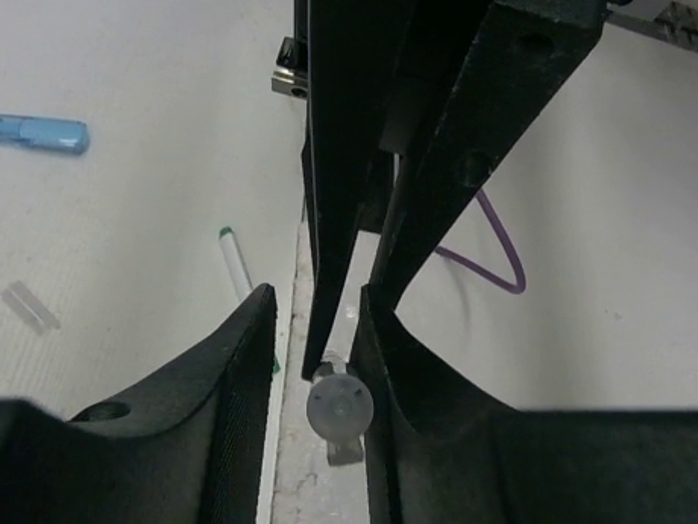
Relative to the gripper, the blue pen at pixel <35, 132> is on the left.
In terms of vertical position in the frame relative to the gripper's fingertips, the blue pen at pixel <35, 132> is further up.
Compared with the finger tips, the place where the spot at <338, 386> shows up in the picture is lower.
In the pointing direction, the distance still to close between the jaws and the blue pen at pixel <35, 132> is 28 centimeters.
